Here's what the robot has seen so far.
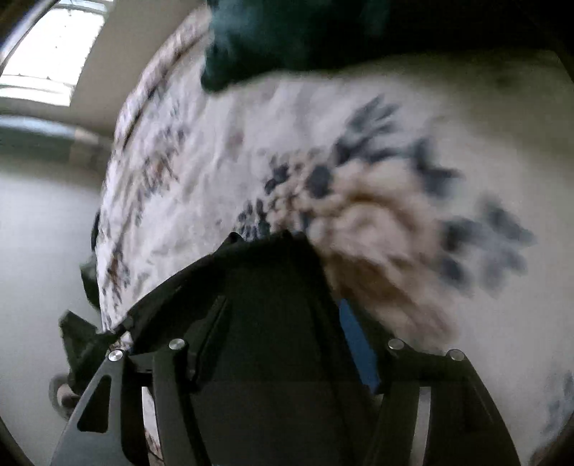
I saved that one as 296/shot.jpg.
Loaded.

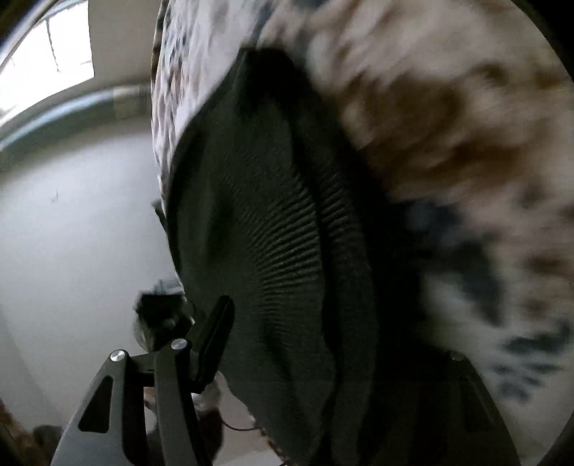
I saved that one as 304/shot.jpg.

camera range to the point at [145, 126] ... 131 cm
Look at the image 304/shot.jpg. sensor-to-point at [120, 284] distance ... 147 cm
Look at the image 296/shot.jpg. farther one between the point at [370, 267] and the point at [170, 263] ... the point at [170, 263]
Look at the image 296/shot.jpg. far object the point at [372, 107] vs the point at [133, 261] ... the point at [133, 261]
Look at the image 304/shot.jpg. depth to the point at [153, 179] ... 169 cm
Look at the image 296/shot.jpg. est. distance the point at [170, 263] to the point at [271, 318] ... 21 cm
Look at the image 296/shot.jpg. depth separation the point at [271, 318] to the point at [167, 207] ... 16 cm
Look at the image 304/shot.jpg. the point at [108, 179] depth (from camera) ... 145 cm
